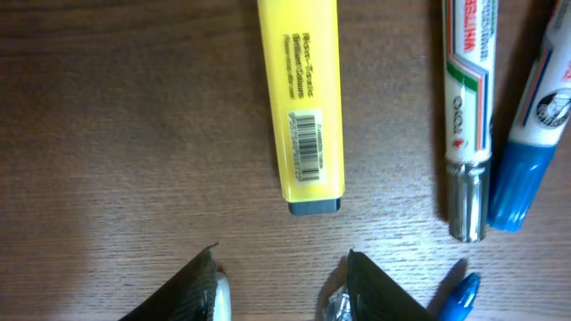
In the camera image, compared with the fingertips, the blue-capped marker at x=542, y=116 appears higher.
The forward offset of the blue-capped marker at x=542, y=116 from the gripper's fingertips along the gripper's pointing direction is 3 centimeters.
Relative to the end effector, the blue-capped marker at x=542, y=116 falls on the right.
